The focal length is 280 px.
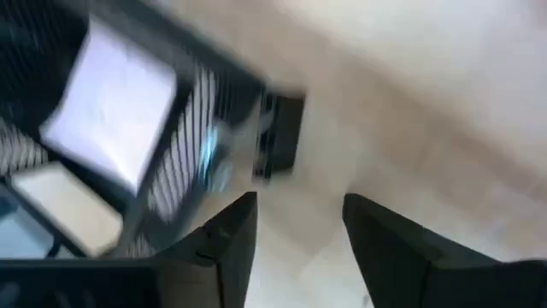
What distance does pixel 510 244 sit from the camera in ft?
0.290

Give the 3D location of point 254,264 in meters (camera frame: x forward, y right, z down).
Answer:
(0.119, -0.009, 0.047)

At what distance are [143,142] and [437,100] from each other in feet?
0.380

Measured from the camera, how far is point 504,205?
0.087m

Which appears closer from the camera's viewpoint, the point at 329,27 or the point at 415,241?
the point at 415,241

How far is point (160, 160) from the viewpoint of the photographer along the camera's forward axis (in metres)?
0.108

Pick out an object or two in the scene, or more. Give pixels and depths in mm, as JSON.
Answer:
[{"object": "clip", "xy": [281, 138], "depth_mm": 97}]

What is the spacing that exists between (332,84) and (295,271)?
75 mm

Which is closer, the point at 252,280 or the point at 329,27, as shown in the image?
the point at 329,27

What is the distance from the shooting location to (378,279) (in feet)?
0.261

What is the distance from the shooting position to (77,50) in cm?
12.1

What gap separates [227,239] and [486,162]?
0.273ft

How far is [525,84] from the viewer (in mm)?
79

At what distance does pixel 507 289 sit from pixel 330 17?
83 millimetres

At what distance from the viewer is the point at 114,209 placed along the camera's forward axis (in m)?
0.139

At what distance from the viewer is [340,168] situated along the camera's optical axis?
3.88 inches

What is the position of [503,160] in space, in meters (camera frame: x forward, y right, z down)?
(0.085, 0.071, 0.002)

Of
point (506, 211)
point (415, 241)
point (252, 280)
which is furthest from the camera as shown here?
point (252, 280)
